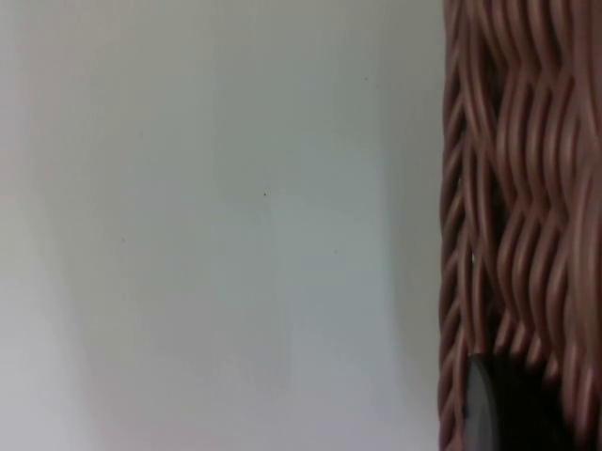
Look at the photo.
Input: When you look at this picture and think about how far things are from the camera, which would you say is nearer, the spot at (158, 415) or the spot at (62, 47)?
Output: The spot at (62, 47).
